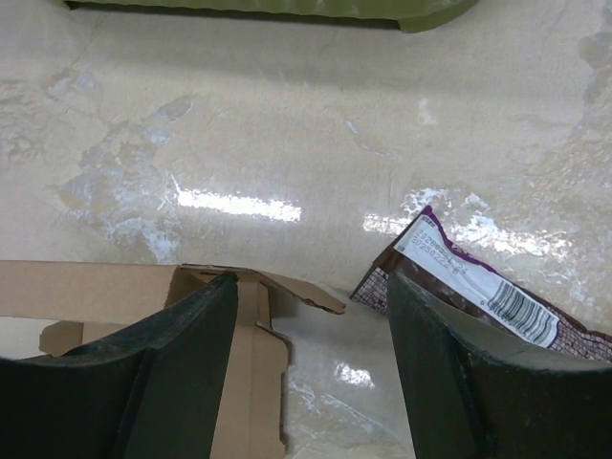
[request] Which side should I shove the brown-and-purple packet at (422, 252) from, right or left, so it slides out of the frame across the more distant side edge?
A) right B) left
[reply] A
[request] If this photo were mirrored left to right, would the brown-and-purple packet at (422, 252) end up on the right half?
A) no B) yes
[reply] A
